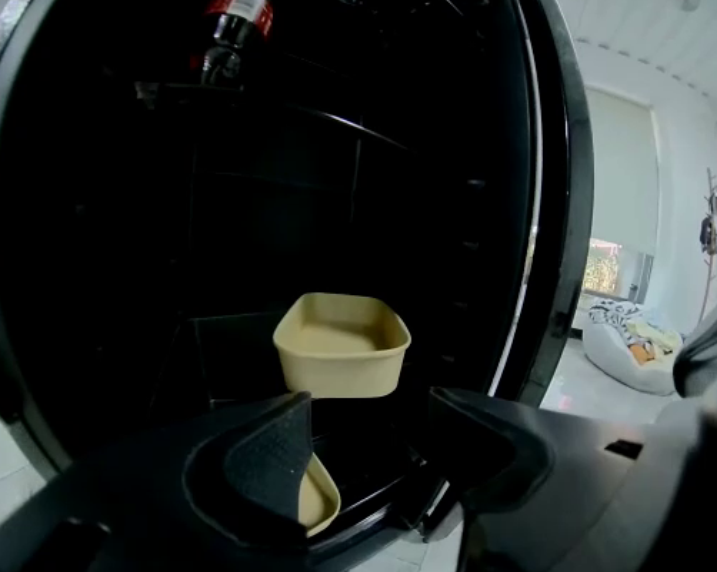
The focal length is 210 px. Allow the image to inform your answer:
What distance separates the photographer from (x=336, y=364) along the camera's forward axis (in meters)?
0.122

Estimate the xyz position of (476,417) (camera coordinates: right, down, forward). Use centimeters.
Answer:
(3.6, 4.2, 5.6)

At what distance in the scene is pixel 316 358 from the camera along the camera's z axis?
0.398 ft

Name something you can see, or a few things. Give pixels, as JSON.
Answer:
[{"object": "container", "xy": [343, 345]}, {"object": "mini fridge", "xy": [547, 208]}]

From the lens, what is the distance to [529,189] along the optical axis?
14.0 centimetres

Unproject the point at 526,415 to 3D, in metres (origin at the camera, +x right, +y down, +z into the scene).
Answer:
(0.049, 0.039, 0.047)

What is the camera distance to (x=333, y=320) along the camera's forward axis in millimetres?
197

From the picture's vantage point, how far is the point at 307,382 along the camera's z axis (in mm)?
125

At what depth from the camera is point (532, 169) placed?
135 millimetres

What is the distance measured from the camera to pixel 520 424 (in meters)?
0.044

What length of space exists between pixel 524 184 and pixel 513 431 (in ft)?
0.610

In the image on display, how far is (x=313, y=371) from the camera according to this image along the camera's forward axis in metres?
0.123
